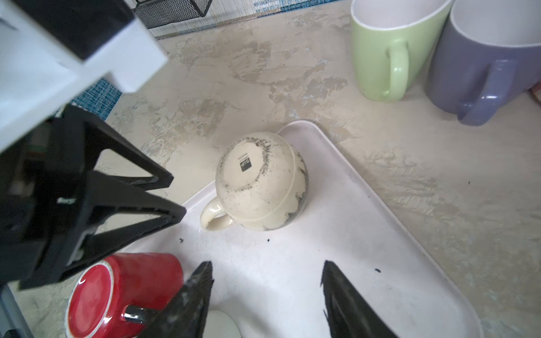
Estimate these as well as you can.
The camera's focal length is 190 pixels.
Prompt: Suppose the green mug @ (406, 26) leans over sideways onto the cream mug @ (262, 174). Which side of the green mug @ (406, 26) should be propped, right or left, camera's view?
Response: left

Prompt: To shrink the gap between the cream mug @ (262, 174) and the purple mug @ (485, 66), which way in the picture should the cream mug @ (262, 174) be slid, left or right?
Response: right

